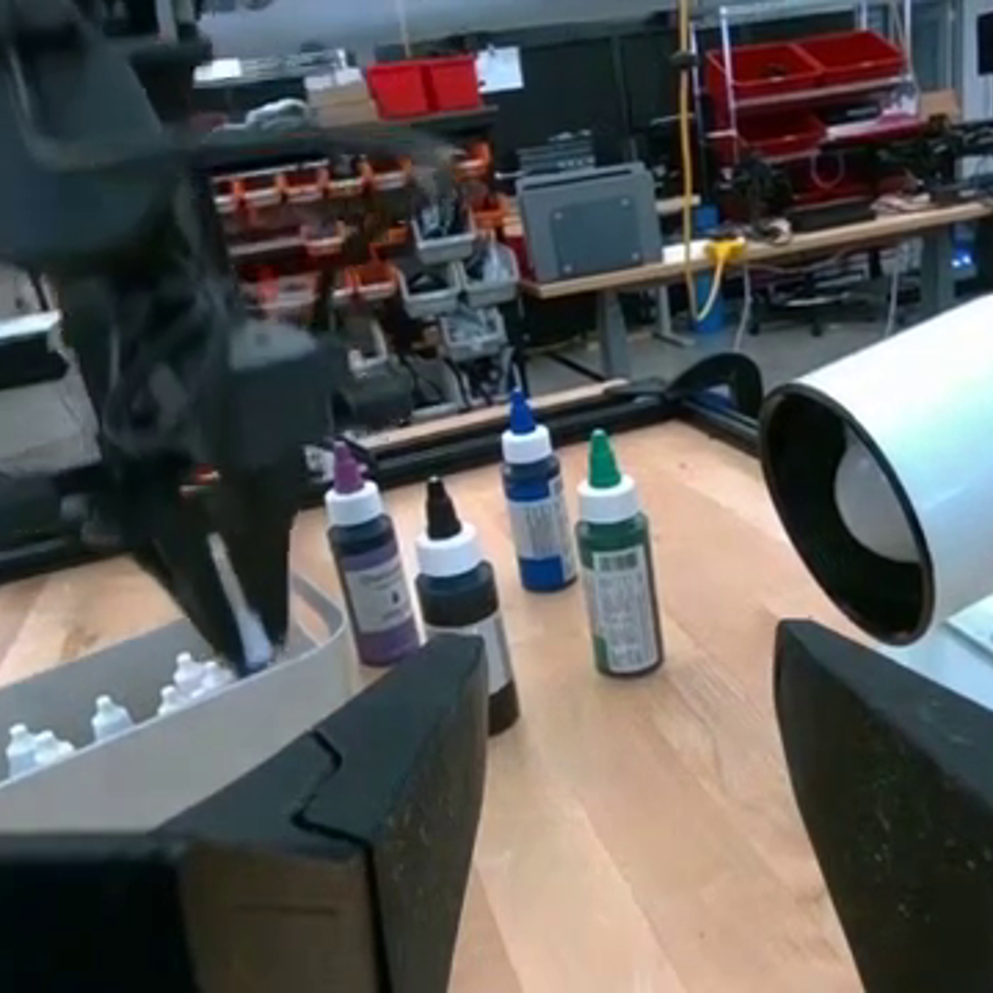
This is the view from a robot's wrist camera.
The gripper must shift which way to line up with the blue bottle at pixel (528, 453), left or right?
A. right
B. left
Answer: B
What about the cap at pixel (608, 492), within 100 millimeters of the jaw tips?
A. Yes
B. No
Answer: B
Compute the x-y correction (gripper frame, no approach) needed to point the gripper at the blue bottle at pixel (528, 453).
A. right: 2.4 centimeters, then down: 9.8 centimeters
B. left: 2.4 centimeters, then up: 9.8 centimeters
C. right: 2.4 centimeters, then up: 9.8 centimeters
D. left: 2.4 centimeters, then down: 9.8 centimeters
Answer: D
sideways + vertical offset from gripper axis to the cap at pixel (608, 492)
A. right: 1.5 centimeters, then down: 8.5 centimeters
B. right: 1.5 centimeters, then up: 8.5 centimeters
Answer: A
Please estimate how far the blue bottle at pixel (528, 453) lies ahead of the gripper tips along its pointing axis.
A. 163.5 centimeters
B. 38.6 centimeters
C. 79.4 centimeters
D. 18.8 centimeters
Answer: B
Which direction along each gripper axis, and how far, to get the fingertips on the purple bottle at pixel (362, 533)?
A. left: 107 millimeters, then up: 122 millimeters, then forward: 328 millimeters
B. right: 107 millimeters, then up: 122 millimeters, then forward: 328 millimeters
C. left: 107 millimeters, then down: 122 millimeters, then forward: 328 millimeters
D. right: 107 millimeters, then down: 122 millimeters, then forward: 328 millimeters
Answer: C
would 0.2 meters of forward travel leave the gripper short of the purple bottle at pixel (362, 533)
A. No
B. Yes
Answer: B
